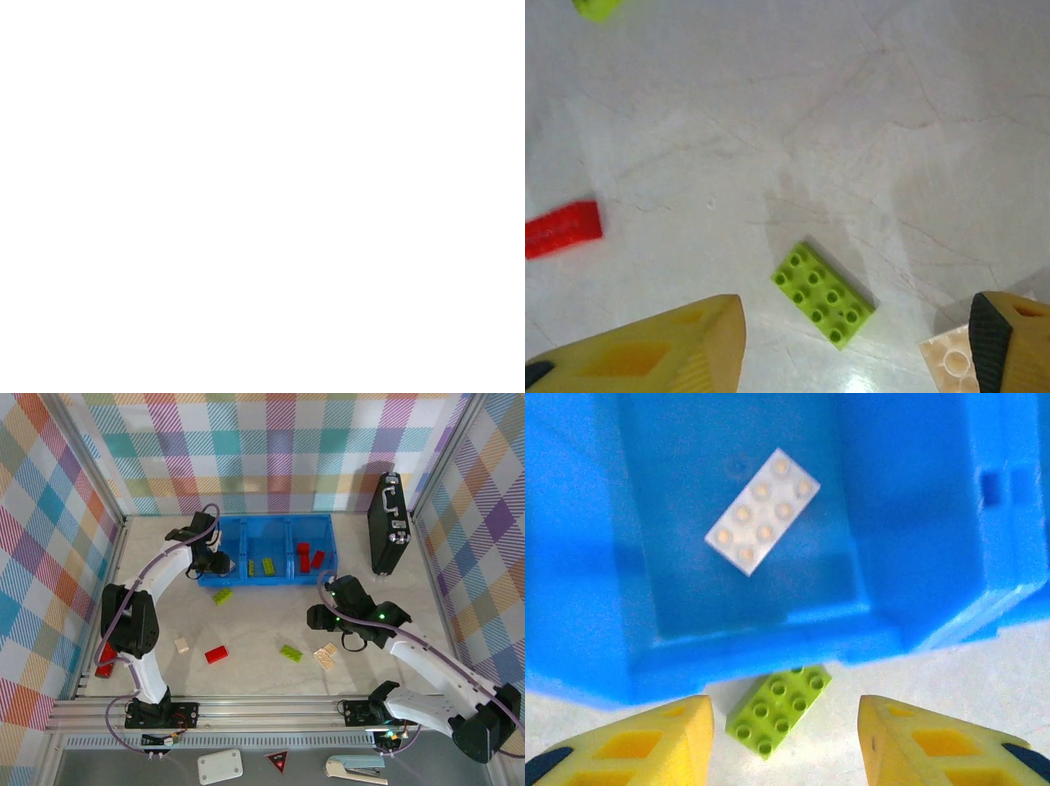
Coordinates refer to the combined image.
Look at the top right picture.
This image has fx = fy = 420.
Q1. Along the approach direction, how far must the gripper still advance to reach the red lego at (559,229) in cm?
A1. 19.5

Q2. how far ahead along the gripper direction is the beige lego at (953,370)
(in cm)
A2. 7.7

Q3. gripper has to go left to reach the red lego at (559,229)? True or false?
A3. True.

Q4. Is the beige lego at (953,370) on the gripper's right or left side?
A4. right

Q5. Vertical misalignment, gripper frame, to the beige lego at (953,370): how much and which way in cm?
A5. down by 12.1

